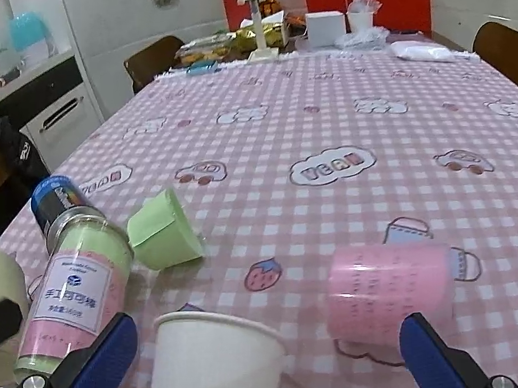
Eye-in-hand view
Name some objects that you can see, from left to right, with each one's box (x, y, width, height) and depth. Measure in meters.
blue can: [30, 175, 74, 79]; 0.266 m
brown chair: [124, 36, 60, 58]; 0.802 m
green paper cup: [126, 188, 78, 82]; 0.233 m
white box: [305, 11, 41, 37]; 0.737 m
pink plastic cup: [328, 241, 126, 105]; 0.161 m
white paper cup: [346, 11, 28, 22]; 0.721 m

